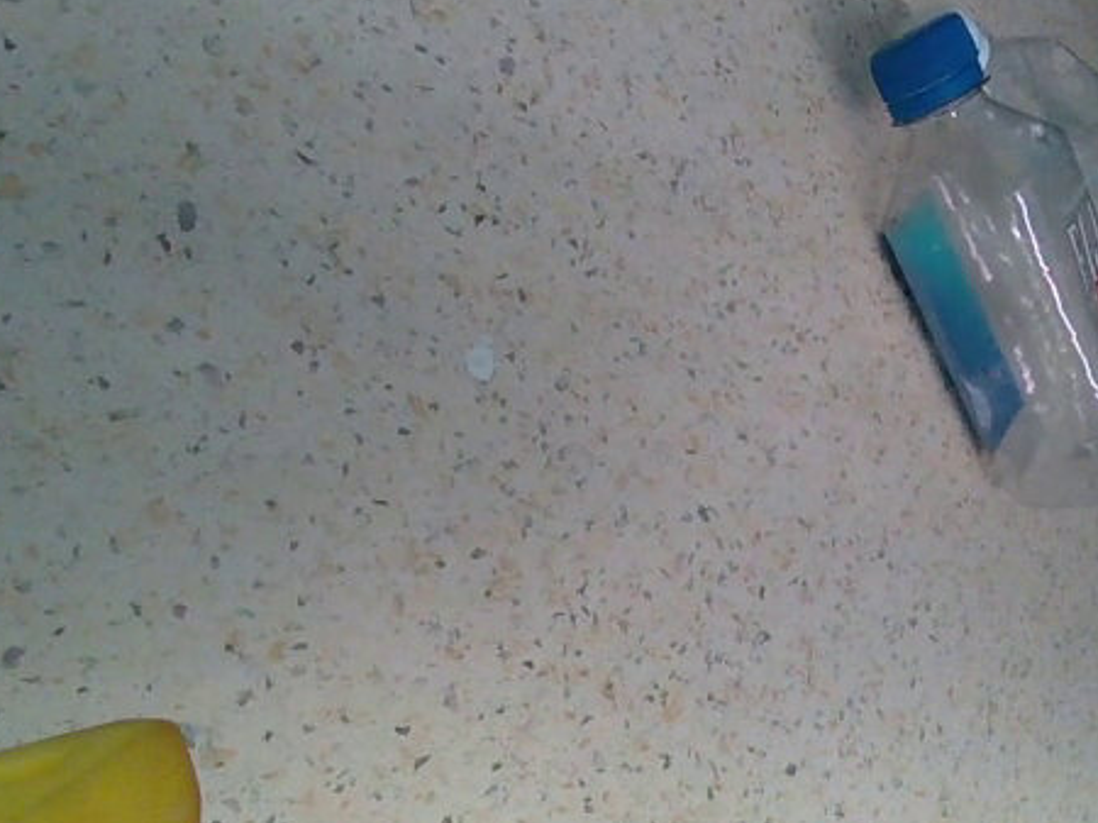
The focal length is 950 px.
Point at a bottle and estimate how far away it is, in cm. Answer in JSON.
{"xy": [994, 235], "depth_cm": 28.5}
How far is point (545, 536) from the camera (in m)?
0.21
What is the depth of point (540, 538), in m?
0.21
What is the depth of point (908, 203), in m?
0.30
